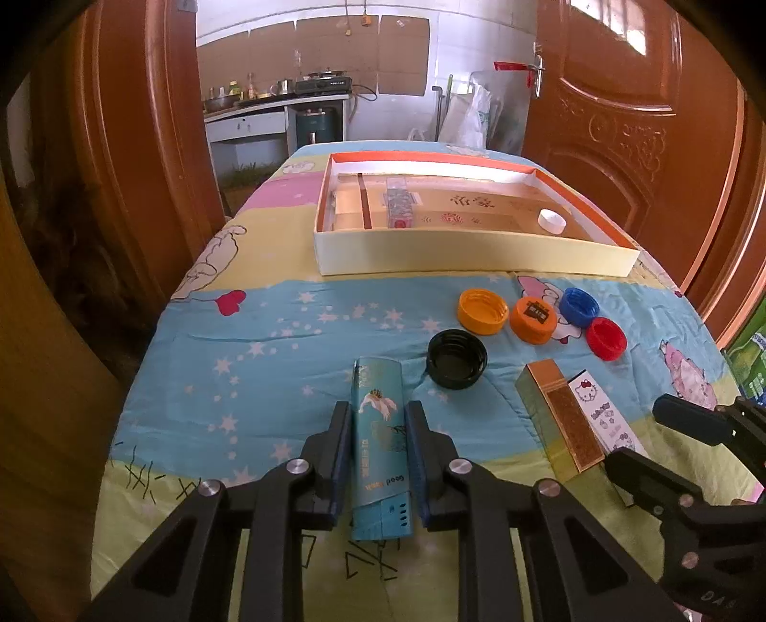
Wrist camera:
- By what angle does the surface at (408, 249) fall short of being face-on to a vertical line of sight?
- 89 deg
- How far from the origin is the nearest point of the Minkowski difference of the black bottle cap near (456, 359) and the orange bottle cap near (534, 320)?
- 3 cm
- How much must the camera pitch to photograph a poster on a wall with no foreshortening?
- 44 deg
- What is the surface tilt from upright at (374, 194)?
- 89 deg
